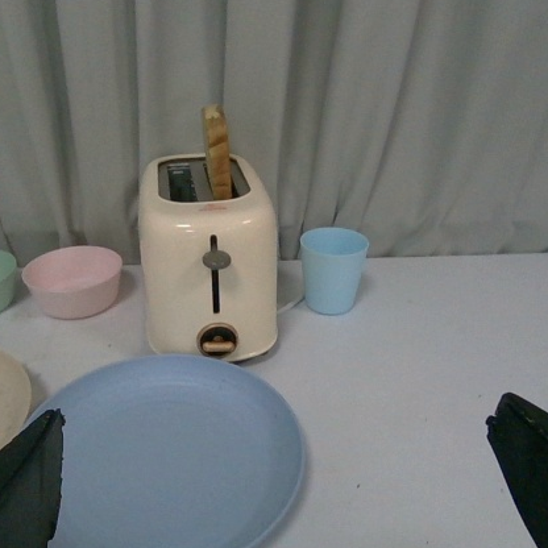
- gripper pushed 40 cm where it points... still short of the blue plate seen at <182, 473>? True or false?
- False
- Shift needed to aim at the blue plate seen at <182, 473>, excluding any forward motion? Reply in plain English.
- Move 3.4 cm left and 25.9 cm down.
